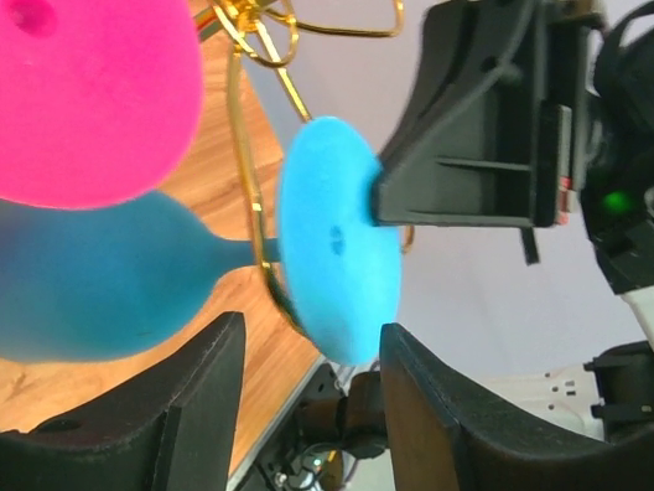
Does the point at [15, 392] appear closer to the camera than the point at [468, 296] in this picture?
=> yes
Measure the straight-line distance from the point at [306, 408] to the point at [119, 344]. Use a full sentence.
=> The real-world distance between the point at [306, 408] and the point at [119, 344] is approximately 491 mm.
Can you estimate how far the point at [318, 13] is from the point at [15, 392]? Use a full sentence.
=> From the point at [15, 392] to the point at [318, 13] it is 631 mm.
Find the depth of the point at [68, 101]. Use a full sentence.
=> The point at [68, 101] sits 90 mm from the camera.
